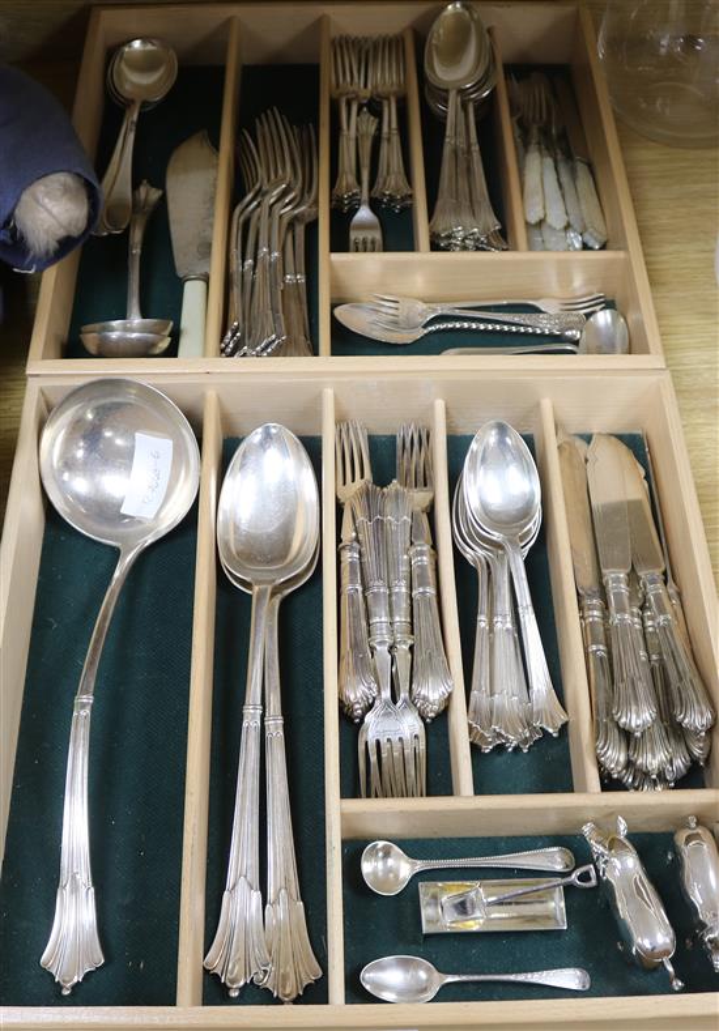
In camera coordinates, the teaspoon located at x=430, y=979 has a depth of eighty-eight centimetres.
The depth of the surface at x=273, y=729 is ninety-three centimetres.
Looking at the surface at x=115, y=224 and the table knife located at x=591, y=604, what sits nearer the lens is the table knife located at x=591, y=604.
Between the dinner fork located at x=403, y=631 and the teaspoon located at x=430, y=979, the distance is nineteen centimetres.
